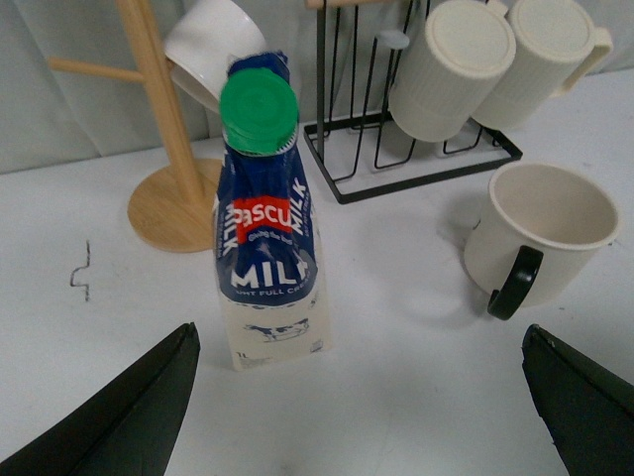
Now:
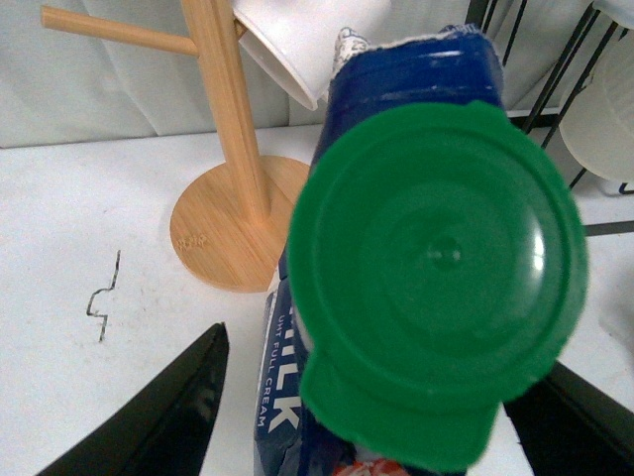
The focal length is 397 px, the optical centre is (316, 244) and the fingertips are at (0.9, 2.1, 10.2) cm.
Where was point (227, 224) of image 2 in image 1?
[173, 208]
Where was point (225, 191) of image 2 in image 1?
[167, 187]
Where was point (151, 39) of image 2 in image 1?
[109, 72]
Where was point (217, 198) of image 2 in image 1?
[162, 192]
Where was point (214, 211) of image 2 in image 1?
[161, 201]
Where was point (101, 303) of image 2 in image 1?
[81, 277]
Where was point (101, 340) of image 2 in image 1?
[87, 300]
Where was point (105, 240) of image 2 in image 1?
[74, 235]
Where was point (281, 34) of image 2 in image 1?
[199, 65]
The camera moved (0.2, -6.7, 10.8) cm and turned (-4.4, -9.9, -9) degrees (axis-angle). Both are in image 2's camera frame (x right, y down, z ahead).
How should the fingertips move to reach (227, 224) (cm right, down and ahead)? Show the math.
Match in image 1: (173, 208)
Lens distortion: small
Without the rotation = (173, 208) rotated by (4.4, 9.9, 9) degrees = (255, 163)
Disparity in y = 163 − 224 = -61 px
Pixels from centre = 163 − 244 = -81 px
Depth = (focal length × move down − pixels from centre × move ahead) / disparity = (397 × (-6.7) − (-81) × 10.8) / (-61) = (-2659.9 − (-874.8)) / (-61) = -1785.1 / (-61) = 29.3 cm
Right of the camera = (x − centre x) × depth / focal length = (227 − 316) × 29.3 / 397 = -6.6 cm
Down from the camera = (y − centre y) × depth / focal length = (224 − 244) × 29.3 / 397 = -1.5 cm
Offset = (right, down, depth) − fingertips = (-6.6, -1.5, 29.3) − (0.9, 2.1, 10.2) = (-7.5, -3.6, 19.1) cm
Between the fingers? no
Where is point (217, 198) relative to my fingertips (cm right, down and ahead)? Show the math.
Match in image 1: (162, 192)
Lens distortion: small
Without the rotation = (162, 192) rotated by (4.4, 9.9, 9) degrees = (247, 146)
Disparity in y = 146 − 198 = -52 px
Pixels from centre = 146 − 244 = -98 px
Depth = (focal length × move down − pixels from centre × move ahead) / disparity = (397 × (-6.7) − (-98) × 10.8) / (-52) = (-2659.9 − (-1058.4)) / (-52) = -1601.5 / (-52) = 30.8 cm
Right of the camera = (x − centre x) × depth / focal length = (217 − 316) × 30.8 / 397 = -7.7 cm
Down from the camera = (y − centre y) × depth / focal length = (198 − 244) × 30.8 / 397 = -3.6 cm
Offset = (right, down, depth) − fingertips = (-7.7, -3.6, 30.8) − (0.9, 2.1, 10.2) = (-8.6, -5.7, 20.6) cm
Between the fingers? no
